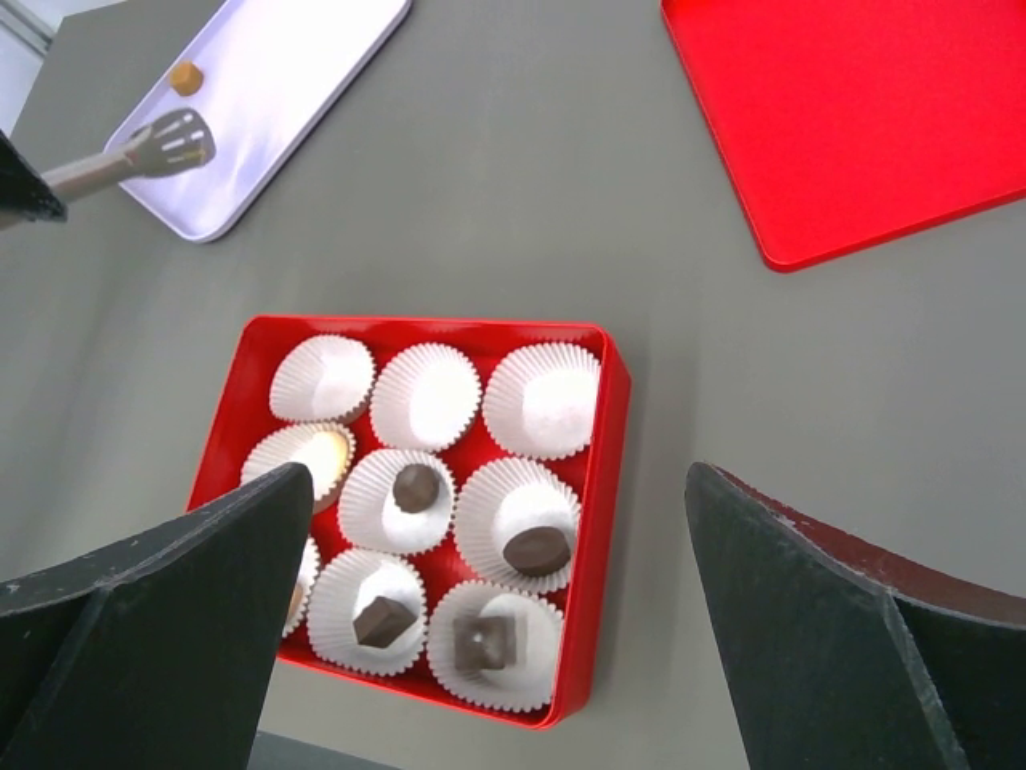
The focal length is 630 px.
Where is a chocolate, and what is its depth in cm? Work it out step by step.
Location: (382, 621)
Opposite edges: (360, 644), (401, 603)
Apparent span = sqrt((401 - 360)**2 + (644 - 603)**2) = 58 px
Real span ~ 3.1 cm
Depth = focal length * real span / apparent span = 630 * 3.1 / 58 = 33.7 cm
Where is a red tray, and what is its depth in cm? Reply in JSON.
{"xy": [244, 417], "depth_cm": 41.7}
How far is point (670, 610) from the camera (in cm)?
33.2
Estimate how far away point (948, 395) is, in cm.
32.2
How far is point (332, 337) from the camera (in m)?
0.426
